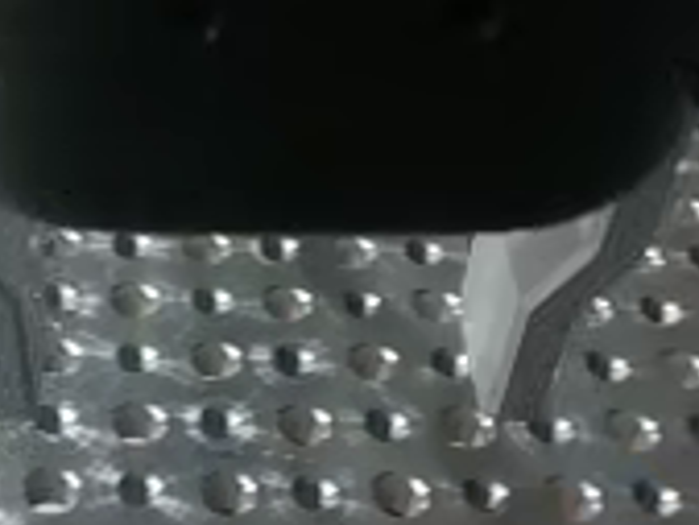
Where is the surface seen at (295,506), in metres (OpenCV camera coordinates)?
(-0.008, 0.039, 0.201)

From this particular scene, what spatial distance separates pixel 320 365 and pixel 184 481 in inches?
1.41

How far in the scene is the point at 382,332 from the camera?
231mm

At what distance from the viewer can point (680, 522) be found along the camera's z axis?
21.3 cm

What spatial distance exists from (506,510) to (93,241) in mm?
90

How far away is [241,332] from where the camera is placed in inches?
8.87

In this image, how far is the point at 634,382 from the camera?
234mm

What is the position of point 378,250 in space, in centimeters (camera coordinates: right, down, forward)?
(0.5, -0.2, 24.6)

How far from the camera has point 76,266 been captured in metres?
0.230

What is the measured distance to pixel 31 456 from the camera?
7.80 inches

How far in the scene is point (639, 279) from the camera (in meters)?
0.253

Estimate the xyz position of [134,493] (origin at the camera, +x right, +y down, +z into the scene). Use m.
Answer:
(-0.034, 0.037, 0.197)

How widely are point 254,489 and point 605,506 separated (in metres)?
0.058

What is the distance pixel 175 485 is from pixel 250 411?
0.067 ft

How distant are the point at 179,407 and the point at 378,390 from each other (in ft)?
0.116

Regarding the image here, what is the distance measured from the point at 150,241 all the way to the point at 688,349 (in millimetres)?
101

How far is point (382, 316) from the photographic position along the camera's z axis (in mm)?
234

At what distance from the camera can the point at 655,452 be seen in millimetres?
222
